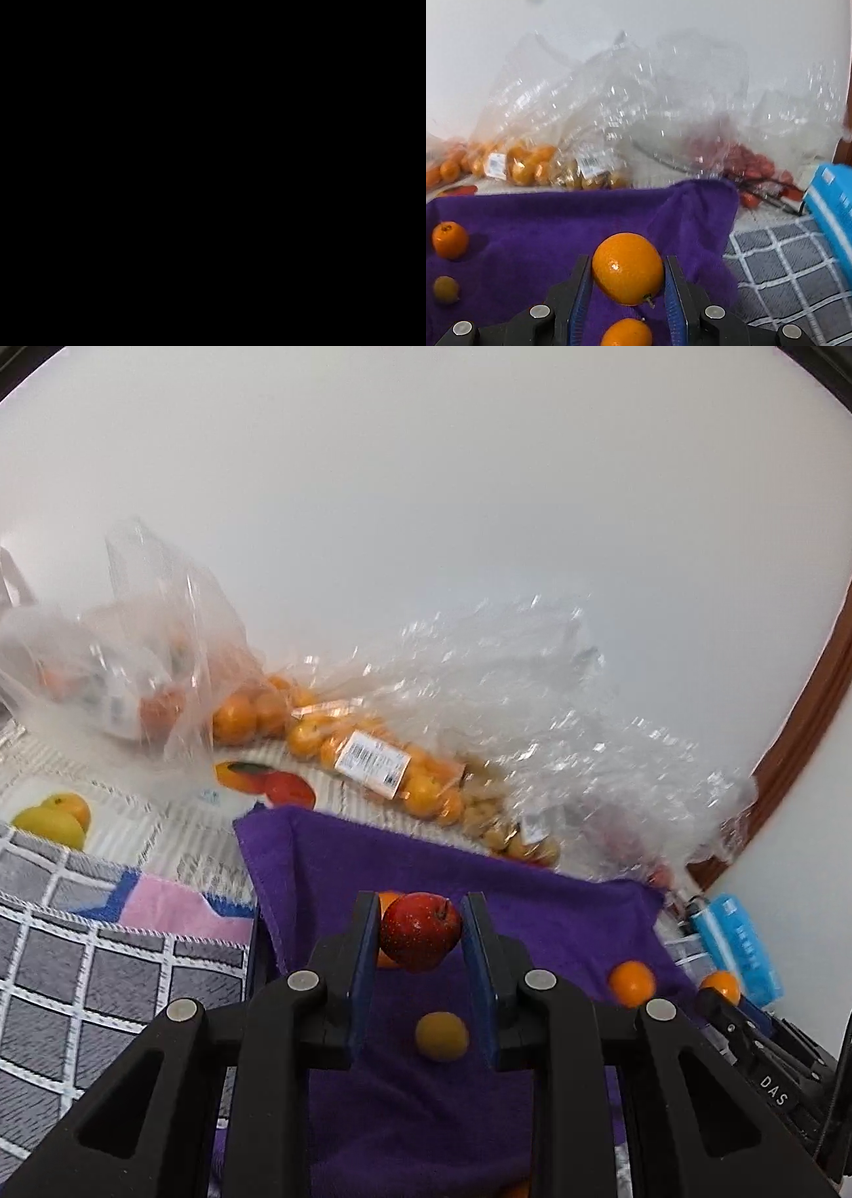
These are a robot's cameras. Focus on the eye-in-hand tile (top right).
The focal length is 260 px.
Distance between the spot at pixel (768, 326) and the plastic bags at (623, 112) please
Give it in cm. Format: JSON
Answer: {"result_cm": 26.2}
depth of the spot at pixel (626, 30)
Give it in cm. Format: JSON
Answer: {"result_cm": 35.4}
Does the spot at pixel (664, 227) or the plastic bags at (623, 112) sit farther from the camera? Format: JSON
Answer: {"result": "plastic bags at (623, 112)"}
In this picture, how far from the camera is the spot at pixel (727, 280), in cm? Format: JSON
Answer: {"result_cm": 15.8}
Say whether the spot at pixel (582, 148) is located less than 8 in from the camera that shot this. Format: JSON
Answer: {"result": false}
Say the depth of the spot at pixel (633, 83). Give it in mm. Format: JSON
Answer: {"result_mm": 279}
